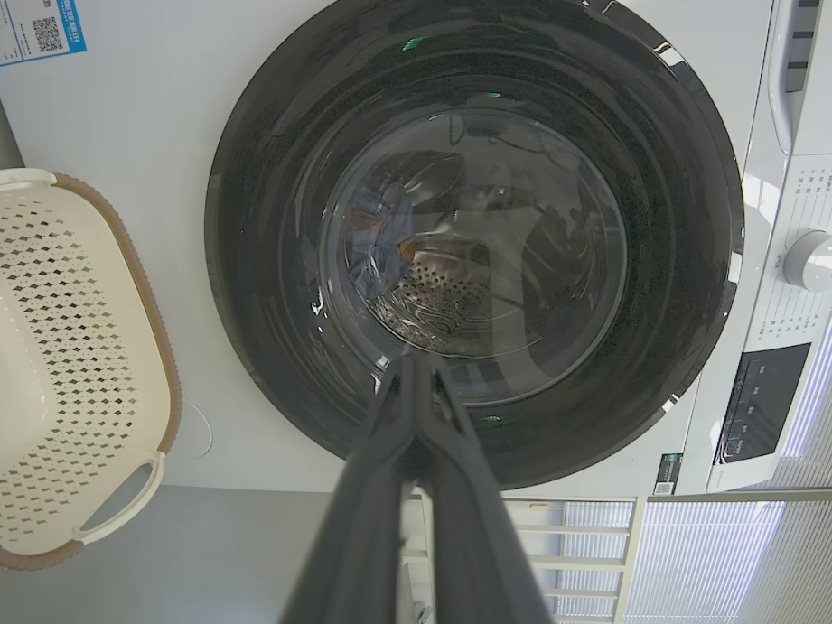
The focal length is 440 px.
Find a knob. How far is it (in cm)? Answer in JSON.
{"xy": [815, 259], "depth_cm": 34.6}
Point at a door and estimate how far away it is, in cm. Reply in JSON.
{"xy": [257, 245], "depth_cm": 36.8}
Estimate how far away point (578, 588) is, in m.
1.383
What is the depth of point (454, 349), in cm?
44.7
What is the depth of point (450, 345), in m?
0.447
